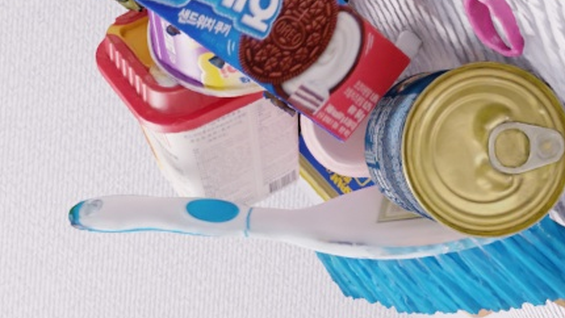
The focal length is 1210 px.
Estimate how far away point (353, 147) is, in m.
0.69
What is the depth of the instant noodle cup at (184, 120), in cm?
77.8
